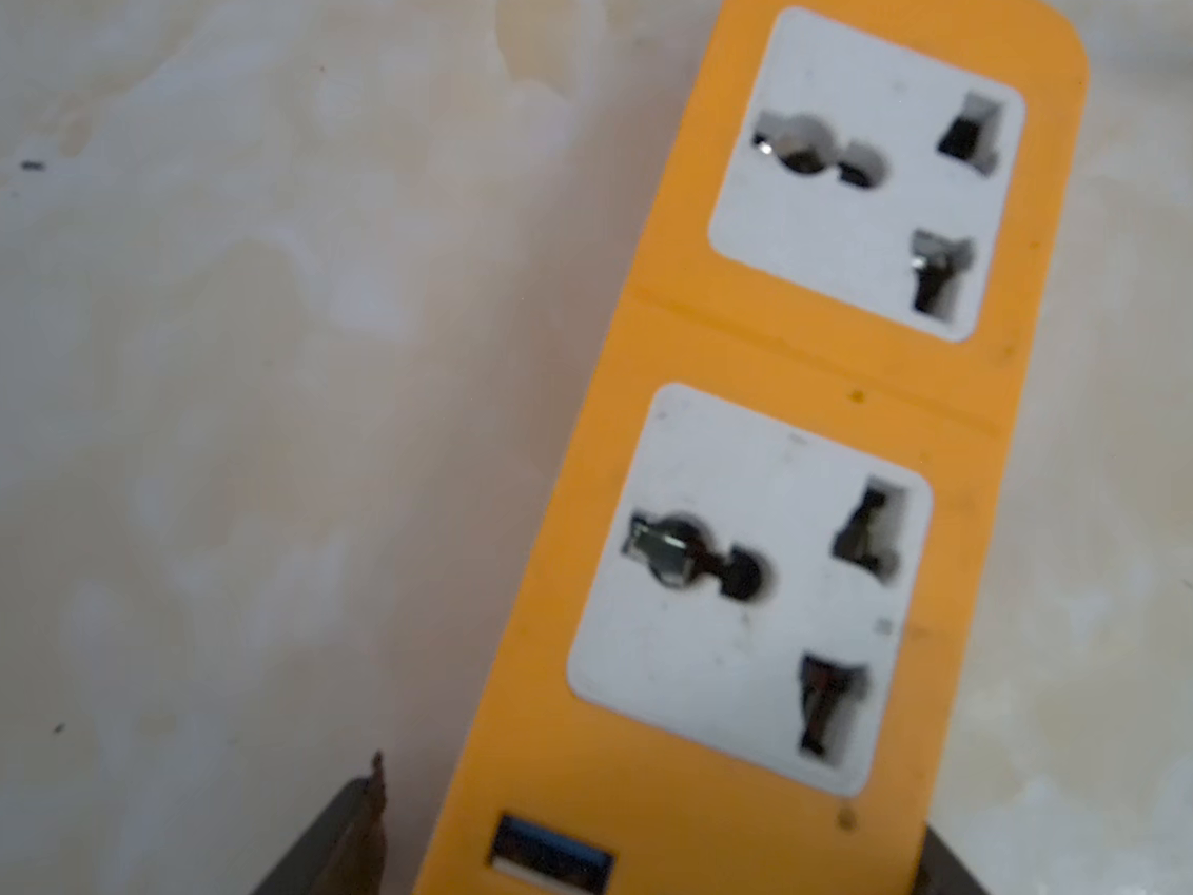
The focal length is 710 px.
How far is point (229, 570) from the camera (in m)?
0.10
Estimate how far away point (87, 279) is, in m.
0.11
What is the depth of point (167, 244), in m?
0.11
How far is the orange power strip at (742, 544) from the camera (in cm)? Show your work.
Physical span ≈ 4.5 cm
Edges: (558, 481), (969, 623)
Span in pixels = √((969 - 558)² + (623 - 481)²) = 435 px
Distance = focal length · physical span / span in pixels = 710 · 4.5 / 435 = 7.3 cm
